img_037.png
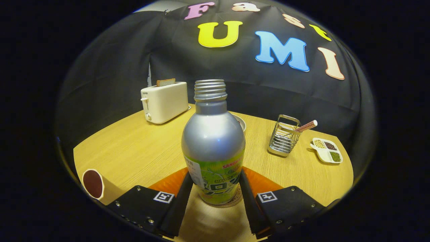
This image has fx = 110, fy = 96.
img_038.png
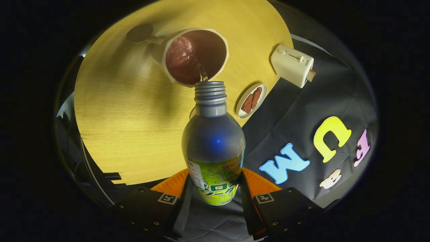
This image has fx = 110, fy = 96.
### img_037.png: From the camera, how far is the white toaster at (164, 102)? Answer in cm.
40.3 cm

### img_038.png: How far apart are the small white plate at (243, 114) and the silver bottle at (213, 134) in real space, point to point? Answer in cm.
45.4 cm

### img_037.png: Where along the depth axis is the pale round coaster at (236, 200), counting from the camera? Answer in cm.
14.8 cm

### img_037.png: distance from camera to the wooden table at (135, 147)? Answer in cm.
28.2 cm

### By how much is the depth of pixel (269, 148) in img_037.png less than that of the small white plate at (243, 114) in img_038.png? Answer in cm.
25.0 cm

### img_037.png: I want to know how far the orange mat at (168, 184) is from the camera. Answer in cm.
9.2 cm

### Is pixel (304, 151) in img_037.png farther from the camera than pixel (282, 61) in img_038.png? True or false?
False

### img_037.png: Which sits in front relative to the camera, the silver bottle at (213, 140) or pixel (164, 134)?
The silver bottle at (213, 140)

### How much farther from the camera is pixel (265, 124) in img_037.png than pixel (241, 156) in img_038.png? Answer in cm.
30.7 cm

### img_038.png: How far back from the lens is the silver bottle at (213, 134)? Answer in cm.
8.5 cm

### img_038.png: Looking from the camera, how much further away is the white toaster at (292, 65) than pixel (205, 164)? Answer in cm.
19.2 cm

